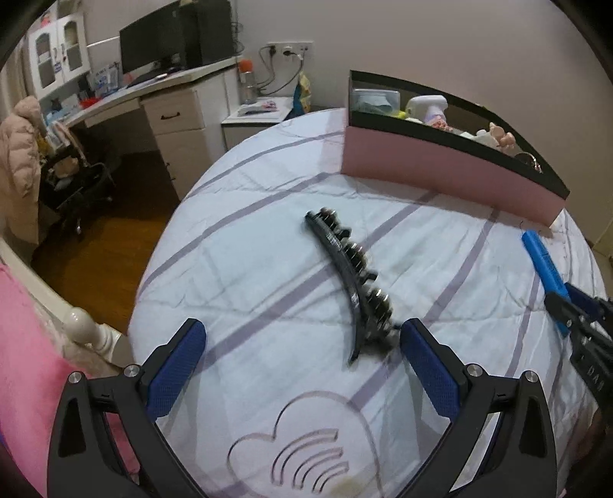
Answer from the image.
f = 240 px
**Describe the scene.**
A dark gripper with blue pads reaches over a round table covered with a white, striped cloth. A black item with shiny round beads, a blue pen-like object and a pink box of small items are on the table. Behind it are a desk with a monitor, white drawers and a chair with a pale pink jacket over it.

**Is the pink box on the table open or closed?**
Open at the top

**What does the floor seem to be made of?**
Brown wood or wood-look flooring

**Quick check: how far is the black studded hair clip near [351, 284] from the box near [441, 169]?**
Approximately 13.4 centimeters.

